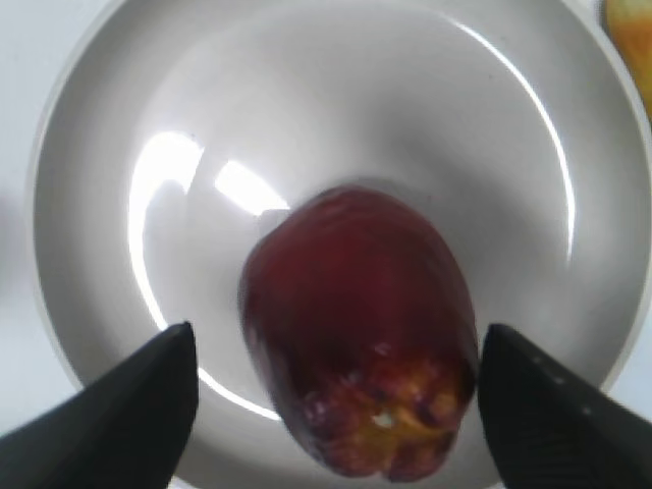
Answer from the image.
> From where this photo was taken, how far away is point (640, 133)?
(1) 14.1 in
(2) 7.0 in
(2) 7.0 in
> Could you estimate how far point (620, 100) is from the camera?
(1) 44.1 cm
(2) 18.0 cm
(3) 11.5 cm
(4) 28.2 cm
(2) 18.0 cm
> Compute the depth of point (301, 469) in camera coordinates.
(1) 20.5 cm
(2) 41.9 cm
(1) 20.5 cm
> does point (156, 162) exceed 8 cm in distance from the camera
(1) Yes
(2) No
(1) Yes
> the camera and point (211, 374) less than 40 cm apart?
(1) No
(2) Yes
(2) Yes
